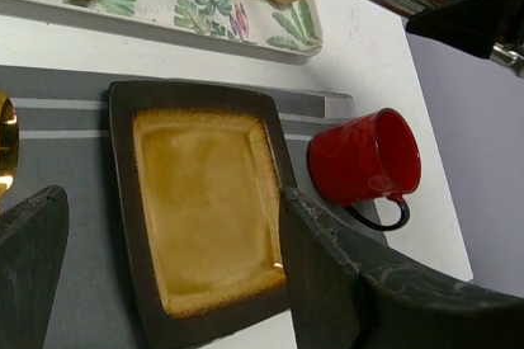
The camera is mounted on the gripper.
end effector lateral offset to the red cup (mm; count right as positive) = 174
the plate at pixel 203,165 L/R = right
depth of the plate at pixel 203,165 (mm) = 424
